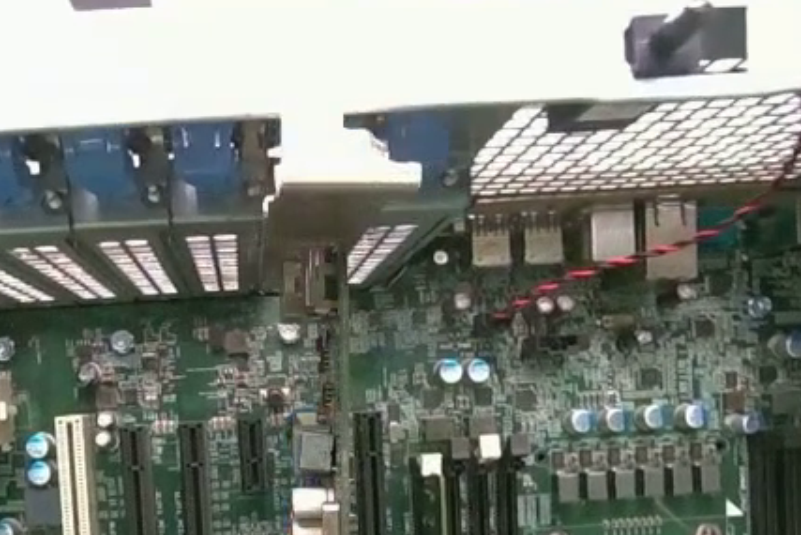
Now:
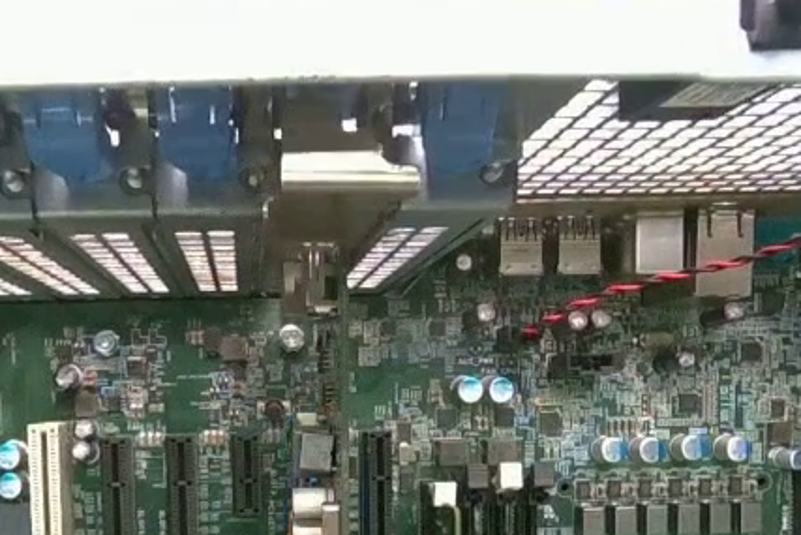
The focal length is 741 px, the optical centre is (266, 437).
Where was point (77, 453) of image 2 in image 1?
[100, 441]
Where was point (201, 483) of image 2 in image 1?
[212, 465]
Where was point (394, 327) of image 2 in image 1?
[381, 318]
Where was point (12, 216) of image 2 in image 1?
[52, 229]
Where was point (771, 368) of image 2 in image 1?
[724, 343]
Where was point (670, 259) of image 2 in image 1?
[623, 248]
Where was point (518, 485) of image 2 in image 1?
[497, 454]
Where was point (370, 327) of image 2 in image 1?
[359, 319]
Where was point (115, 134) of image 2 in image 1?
[136, 157]
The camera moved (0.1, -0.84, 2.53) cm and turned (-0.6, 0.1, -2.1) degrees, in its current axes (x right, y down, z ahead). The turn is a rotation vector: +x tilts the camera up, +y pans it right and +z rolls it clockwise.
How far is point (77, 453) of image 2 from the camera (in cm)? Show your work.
Same point in image 1: (100, 441)
Lens distortion: small
Without the rotation = (100, 441) rotated by (0.6, -0.1, 2.1) degrees = (99, 427)
Disparity in y = 427 - 453 = -26 px
Pixels from centre = 427 - 437 = -10 px
Depth = (focal length * move down - pixels from centre * move ahead) / disparity = (741 * (-0.84) - (-10) * 2.53) / (-26) = (-622.44 - (-25.3)) / (-26) = -597.14 / (-26) = 23.0 cm
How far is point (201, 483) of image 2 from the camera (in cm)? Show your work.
Same point in image 1: (212, 465)
Lens distortion: small
Without the rotation = (212, 465) rotated by (0.6, -0.1, 2.1) degrees = (210, 455)
Disparity in y = 455 - 483 = -28 px
Pixels from centre = 455 - 437 = 18 px
Depth = (focal length * move down - pixels from centre * move ahead) / disparity = (741 * (-0.84) - 18 * 2.53) / (-28) = (-622.44 - 45.54) / (-28) = -667.98 / (-28) = 23.9 cm
